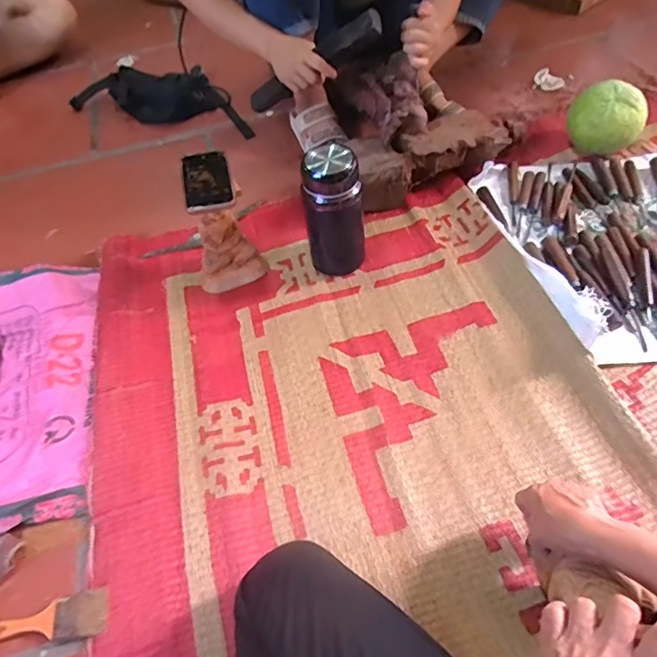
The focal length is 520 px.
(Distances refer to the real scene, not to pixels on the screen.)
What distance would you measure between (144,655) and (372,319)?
0.539 m

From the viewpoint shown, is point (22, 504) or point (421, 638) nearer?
point (421, 638)

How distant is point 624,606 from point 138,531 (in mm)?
542

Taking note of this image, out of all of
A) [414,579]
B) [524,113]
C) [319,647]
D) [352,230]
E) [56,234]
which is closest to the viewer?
[319,647]

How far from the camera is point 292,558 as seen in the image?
20.41 inches

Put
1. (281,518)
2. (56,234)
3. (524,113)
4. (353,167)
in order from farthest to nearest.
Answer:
(524,113)
(56,234)
(353,167)
(281,518)

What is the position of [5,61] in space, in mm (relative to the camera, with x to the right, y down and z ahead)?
(-832, -688, 1330)

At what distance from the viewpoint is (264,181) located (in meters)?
1.077

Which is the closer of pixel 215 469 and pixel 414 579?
pixel 414 579

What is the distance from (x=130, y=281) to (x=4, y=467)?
0.350 meters

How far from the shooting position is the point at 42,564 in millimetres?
646

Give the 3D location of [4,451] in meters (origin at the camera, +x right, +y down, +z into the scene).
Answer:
(-0.465, 0.177, 0.740)

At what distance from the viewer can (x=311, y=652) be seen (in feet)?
1.509

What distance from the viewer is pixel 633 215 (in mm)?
908

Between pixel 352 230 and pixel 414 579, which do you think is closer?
pixel 414 579

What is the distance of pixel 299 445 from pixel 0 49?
1315 mm

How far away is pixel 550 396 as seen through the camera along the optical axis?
2.370 ft

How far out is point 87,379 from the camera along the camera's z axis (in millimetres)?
799

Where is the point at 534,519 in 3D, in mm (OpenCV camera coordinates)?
(212, 196, 531)

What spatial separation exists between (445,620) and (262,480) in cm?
27.6

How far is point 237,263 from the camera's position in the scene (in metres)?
0.898

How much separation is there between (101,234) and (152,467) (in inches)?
22.01

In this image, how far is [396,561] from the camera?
2.017 feet
